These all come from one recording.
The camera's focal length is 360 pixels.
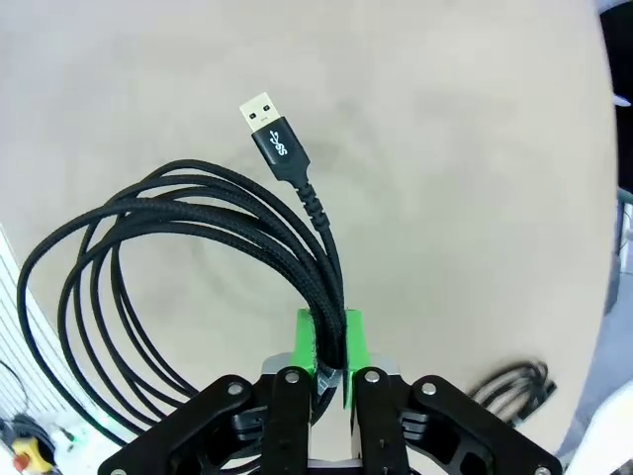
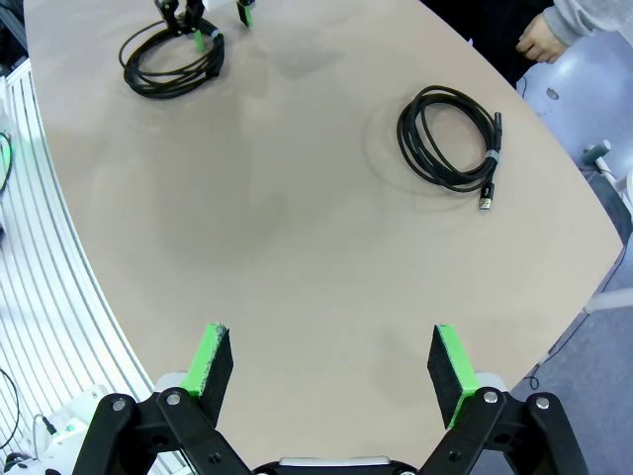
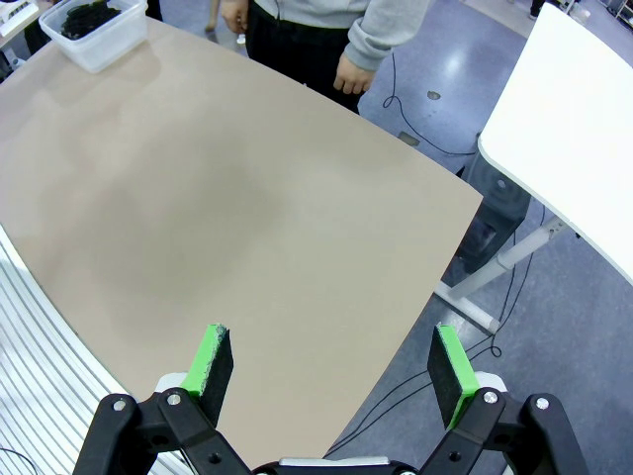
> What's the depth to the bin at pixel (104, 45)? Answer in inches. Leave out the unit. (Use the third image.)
23.8
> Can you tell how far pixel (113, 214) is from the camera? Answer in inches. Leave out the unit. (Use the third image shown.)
20.6
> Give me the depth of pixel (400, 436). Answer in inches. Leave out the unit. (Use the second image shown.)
13.0
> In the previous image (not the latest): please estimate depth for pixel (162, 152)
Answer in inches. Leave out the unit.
15.4
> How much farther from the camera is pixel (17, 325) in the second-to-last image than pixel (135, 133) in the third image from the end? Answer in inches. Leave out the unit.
4.6
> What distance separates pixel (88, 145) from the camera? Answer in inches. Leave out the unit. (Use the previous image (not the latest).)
15.5
